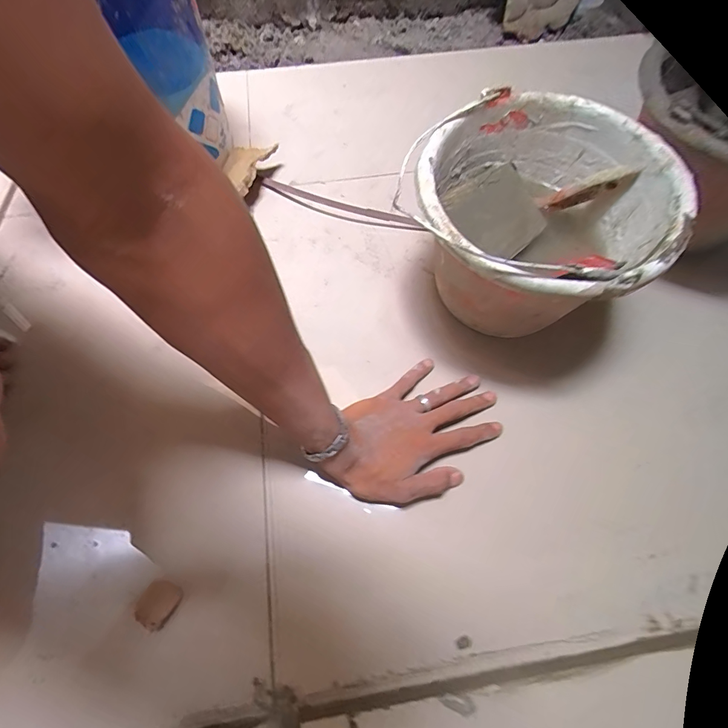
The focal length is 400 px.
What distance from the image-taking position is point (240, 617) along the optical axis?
34.5 cm

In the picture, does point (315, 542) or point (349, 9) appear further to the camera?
point (349, 9)

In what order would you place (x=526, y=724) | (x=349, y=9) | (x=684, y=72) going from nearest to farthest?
(x=526, y=724) → (x=684, y=72) → (x=349, y=9)

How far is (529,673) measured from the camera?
12.41 inches

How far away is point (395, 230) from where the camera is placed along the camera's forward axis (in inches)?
21.08

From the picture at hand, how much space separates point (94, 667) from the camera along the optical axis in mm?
333

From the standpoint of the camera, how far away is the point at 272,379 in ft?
0.900

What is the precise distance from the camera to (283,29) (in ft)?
2.675

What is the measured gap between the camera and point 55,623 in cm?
34.2

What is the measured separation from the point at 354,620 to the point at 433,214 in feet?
1.175

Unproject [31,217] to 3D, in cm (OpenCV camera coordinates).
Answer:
(-47.2, -20.8, 56.2)

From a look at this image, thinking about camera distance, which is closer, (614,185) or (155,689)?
(155,689)

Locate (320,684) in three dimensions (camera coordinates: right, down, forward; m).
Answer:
(-0.036, 0.263, 0.325)

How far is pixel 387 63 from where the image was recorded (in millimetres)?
703

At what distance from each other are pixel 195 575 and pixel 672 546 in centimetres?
43.8

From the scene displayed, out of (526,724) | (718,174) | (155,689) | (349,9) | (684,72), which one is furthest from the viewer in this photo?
(349,9)

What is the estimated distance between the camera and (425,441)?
1.260 feet

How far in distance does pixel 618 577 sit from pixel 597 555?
2.4 cm

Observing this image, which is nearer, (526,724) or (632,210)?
(526,724)

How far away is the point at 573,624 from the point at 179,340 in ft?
1.287

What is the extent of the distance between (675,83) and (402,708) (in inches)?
28.70

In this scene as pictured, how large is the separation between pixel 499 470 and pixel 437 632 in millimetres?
157

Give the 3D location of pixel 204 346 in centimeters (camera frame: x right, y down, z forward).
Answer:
(-9.8, -1.1, 24.3)
